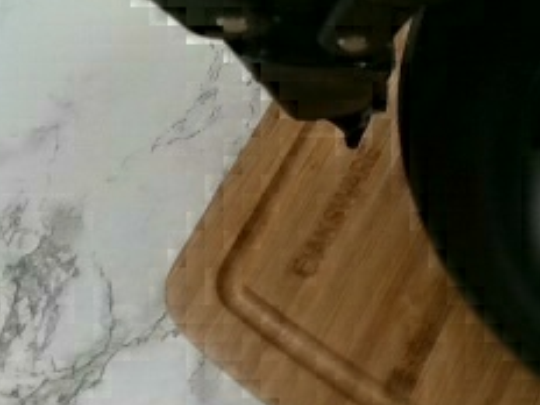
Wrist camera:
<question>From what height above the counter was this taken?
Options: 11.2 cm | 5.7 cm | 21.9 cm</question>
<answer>21.9 cm</answer>
